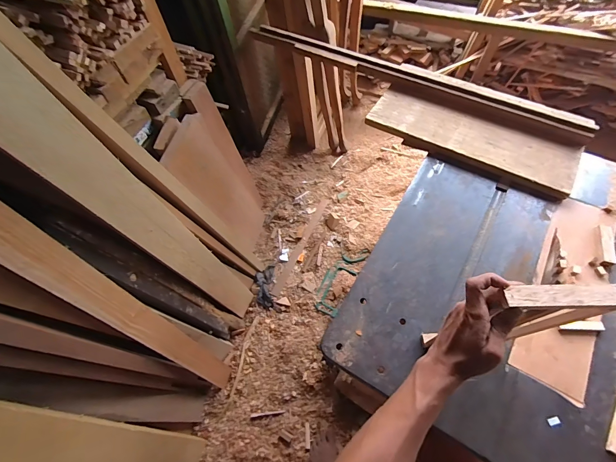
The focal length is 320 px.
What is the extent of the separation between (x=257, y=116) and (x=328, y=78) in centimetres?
53.5

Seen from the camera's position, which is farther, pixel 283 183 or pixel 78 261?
pixel 283 183

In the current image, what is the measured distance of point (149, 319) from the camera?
0.821 m

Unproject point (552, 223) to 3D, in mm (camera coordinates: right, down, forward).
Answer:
(574, -17, 744)

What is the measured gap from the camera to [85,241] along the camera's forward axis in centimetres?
64.9

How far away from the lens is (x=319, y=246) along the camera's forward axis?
58.05 inches

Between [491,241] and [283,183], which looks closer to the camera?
[491,241]

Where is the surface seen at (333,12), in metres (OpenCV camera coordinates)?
(0.134, -1.156, 1.674)

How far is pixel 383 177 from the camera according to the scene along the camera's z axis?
1.699 m

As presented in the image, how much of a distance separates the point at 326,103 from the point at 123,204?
50.54 inches

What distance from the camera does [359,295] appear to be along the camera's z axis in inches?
26.82

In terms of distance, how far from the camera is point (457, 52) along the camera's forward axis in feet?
6.629

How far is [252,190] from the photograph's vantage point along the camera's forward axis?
1.463m

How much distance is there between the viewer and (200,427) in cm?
117.1

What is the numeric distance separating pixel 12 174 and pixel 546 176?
1107mm

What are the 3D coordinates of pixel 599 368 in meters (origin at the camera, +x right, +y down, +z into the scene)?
(0.543, 0.256, 0.590)

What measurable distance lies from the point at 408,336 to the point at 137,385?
0.811 m

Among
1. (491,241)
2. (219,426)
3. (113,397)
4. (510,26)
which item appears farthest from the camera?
(510,26)

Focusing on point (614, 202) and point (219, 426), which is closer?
point (614, 202)

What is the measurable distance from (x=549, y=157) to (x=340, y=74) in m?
1.511

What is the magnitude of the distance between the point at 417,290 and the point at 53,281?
2.313 feet

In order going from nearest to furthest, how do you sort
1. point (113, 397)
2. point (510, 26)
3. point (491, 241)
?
1. point (491, 241)
2. point (113, 397)
3. point (510, 26)

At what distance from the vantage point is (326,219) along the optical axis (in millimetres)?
1532
